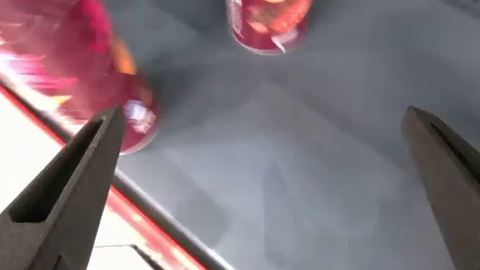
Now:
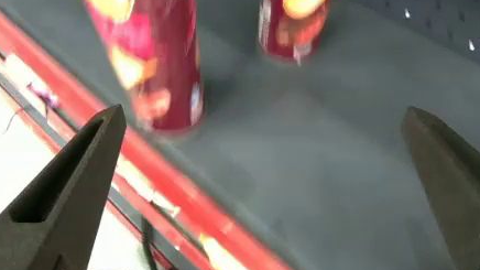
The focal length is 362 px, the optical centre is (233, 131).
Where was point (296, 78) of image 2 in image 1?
[278, 71]
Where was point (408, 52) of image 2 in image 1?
[421, 26]
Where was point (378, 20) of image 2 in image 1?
out of view
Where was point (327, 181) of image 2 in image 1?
[316, 210]
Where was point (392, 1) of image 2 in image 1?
out of view
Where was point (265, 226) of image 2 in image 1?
out of view
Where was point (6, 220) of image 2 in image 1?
on the gripper
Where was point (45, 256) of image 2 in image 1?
on the gripper
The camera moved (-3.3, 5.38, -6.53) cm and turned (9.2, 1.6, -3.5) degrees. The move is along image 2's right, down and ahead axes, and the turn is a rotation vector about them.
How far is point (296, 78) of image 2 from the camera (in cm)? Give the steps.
In image 1: (278, 71)
Lens distortion: small
Corrected for the turn = (278, 71) rotated by (-9.2, -1.6, 3.5) degrees = (269, 132)
Shift in y = 132 - 78 = 54 px
Pixels from centre = 132 - 131 = 1 px
Depth = (focal length × move down - pixels from centre × move ahead) / shift = (362 × 5.38 - 1 × (-6.53)) / 54 = (1947.56 - (-6.53)) / 54 = 1954.09 / 54 = 36.2 cm
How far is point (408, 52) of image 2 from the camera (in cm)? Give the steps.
In image 1: (421, 26)
Lens distortion: small
Corrected for the turn = (421, 26) rotated by (-9.2, -1.6, 3.5) degrees = (407, 98)
Shift in y = 98 - 52 = 46 px
Pixels from centre = 98 - 131 = -33 px
Depth = (focal length × move down - pixels from centre × move ahead) / shift = (362 × 5.38 - (-33) × (-6.53)) / 46 = (1947.56 - 215.49) / 46 = 1732.07 / 46 = 37.7 cm
